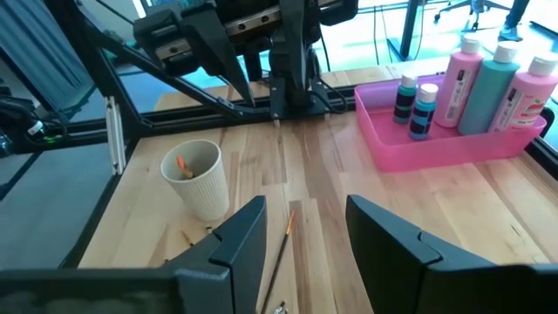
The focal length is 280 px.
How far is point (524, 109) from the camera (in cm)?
40.1
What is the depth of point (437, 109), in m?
0.525
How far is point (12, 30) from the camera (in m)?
2.034
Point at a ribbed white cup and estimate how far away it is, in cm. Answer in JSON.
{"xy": [199, 178], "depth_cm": 35.9}
